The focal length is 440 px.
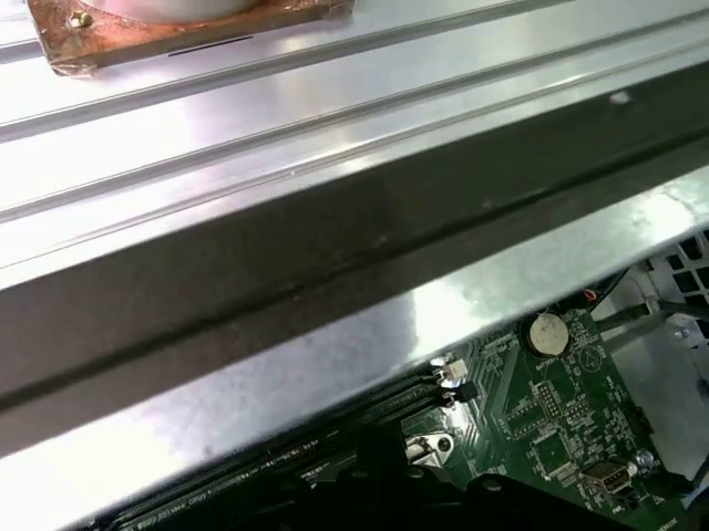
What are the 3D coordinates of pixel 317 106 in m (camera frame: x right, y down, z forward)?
(-0.019, -0.088, 0.233)

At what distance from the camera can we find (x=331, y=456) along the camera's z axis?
177mm

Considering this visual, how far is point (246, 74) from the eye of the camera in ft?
0.752

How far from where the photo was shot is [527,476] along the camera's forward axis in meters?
0.192

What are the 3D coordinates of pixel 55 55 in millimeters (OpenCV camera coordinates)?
(-139, -101, 203)

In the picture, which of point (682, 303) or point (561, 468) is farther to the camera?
point (682, 303)

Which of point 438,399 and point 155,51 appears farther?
point 155,51

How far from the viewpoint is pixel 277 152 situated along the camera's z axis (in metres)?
0.224

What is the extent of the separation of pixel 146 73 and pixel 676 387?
321mm

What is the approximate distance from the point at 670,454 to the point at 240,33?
12.35 inches

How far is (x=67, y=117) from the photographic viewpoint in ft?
0.677

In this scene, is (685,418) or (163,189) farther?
(685,418)

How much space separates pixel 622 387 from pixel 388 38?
22.3 centimetres

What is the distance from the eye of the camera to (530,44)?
26.4 centimetres

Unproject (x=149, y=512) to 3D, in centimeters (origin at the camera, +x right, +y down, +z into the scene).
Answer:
(-7.6, 8.9, 16.1)

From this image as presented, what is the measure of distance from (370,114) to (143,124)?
11.5 centimetres

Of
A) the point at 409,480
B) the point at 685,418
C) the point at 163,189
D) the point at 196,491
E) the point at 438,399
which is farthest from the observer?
the point at 685,418

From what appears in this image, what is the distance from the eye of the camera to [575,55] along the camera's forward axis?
0.875ft

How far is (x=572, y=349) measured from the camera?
21.0 cm

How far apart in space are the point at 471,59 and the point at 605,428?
0.211m

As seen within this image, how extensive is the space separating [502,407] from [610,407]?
57mm

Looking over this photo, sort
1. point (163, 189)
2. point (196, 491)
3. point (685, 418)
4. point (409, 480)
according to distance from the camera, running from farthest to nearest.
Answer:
point (685, 418)
point (163, 189)
point (196, 491)
point (409, 480)

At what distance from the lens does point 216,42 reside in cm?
22.9
